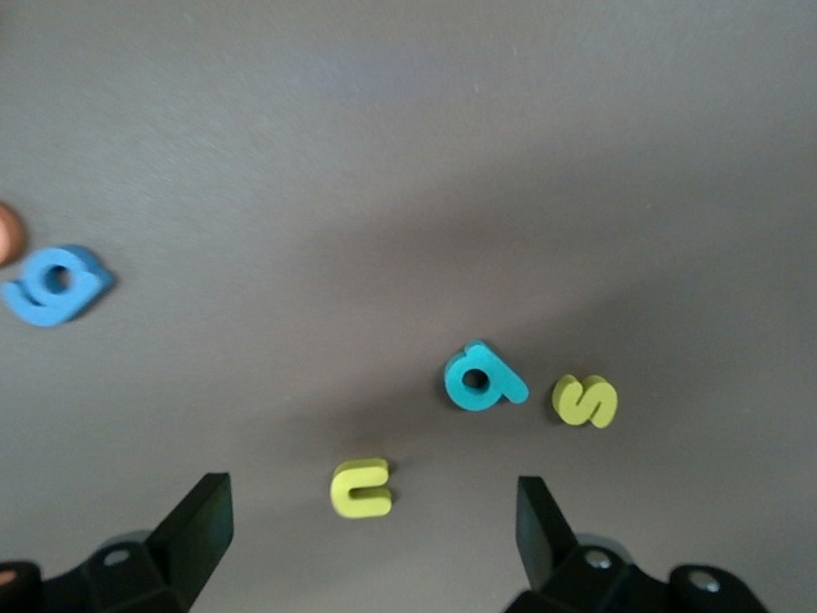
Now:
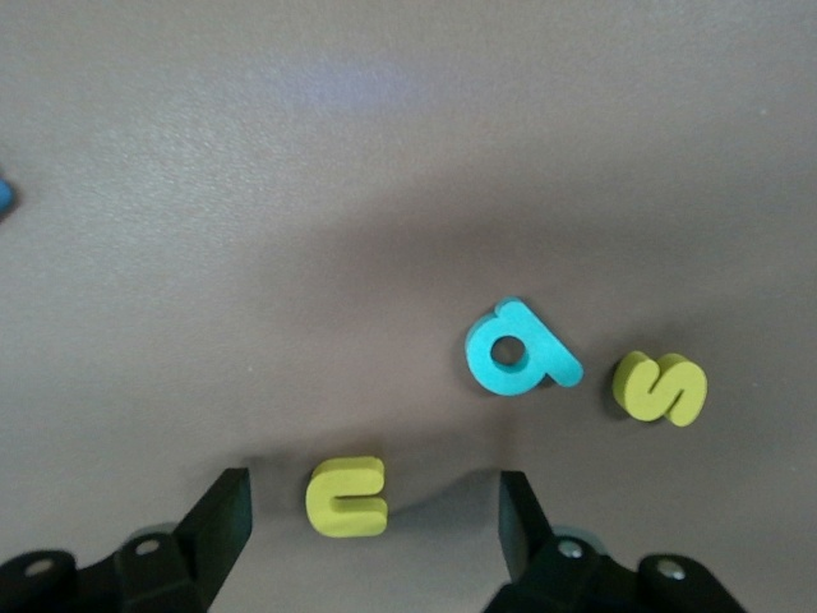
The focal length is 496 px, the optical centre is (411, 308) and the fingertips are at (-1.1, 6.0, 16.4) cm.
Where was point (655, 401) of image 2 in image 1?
[581, 411]
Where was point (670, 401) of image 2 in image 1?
[592, 410]
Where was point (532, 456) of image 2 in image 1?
[495, 453]
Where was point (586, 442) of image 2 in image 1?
[533, 441]
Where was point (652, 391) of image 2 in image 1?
[579, 403]
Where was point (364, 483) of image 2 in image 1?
[374, 478]
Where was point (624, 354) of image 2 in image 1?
[559, 377]
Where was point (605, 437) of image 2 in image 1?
[546, 438]
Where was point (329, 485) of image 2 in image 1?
[348, 480]
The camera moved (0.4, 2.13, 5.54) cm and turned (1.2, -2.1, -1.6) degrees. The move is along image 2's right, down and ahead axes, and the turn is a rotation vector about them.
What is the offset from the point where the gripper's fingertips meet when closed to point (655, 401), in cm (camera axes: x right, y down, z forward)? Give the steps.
Same point in image 1: (581, 411)
Lens distortion: small
Without the rotation = (581, 411) rotated by (-1.2, 2.1, 1.6) degrees = (599, 428)
Parallax in x = 599 - 655 = -56 px
Pixels from centre = 599 - 411 = 188 px
Depth = (focal length · move right - pixels from centre · move ahead) / parallax = (496 · 0.4 - 188 · 5.54) / (-56) = (198.4 - 1041.52) / (-56) = -843.12 / (-56) = 15.1 cm
Right of the camera = (x - centre x) · depth / focal length = (655 - 411) · 15.1 / 496 = 7.4 cm
Down from the camera = (y - centre y) · depth / focal length = (401 - 308) · 15.1 / 496 = 2.8 cm
From the fingertips = (right, down, depth) - fingertips = (7.4, 2.8, 15.1) - (-1.1, 6.0, 16.4) = (8.5, -3.2, -1.3) cm
Between the fingers? no
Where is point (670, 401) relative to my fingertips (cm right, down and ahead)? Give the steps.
Same point in image 1: (592, 410)
Lens distortion: small
Without the rotation = (592, 410) rotated by (-1.2, 2.1, 1.6) degrees = (611, 428)
Parallax in x = 611 - 670 = -59 px
Pixels from centre = 611 - 411 = 200 px
Depth = (focal length · move right - pixels from centre · move ahead) / parallax = (496 · 0.4 - 200 · 5.54) / (-59) = (198.4 - 1108) / (-59) = -909.6 / (-59) = 15.4 cm
Right of the camera = (x - centre x) · depth / focal length = (670 - 411) · 15.4 / 496 = 8.0 cm
Down from the camera = (y - centre y) · depth / focal length = (401 - 308) · 15.4 / 496 = 2.9 cm
From the fingertips = (right, down, depth) - fingertips = (8.0, 2.9, 15.4) - (-1.1, 6.0, 16.4) = (9.1, -3.1, -1.0) cm
Between the fingers? no
